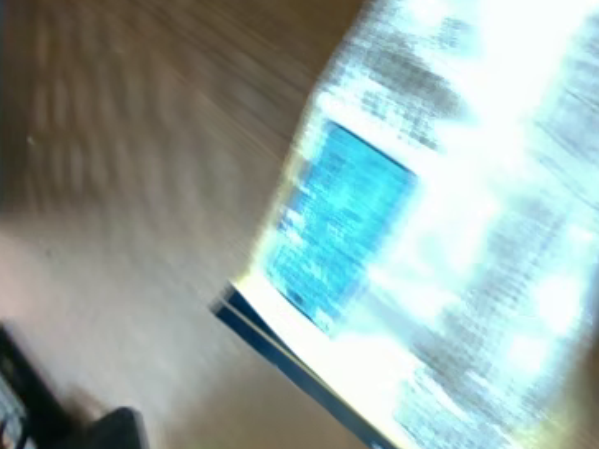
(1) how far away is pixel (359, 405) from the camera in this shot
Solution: 16.5 centimeters
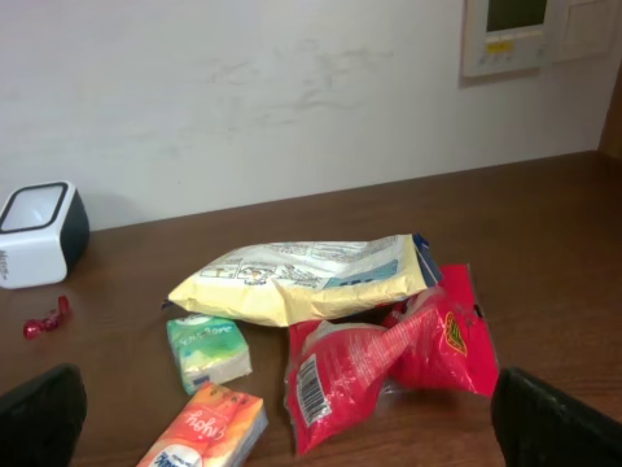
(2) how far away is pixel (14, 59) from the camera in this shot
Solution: 49.6 centimeters
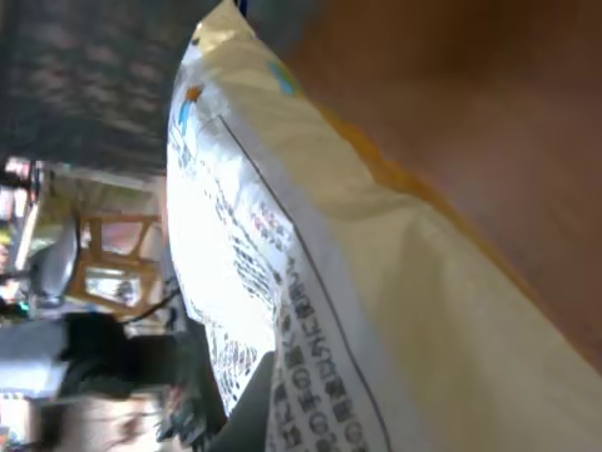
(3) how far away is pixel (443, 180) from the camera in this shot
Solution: 28.9 centimeters
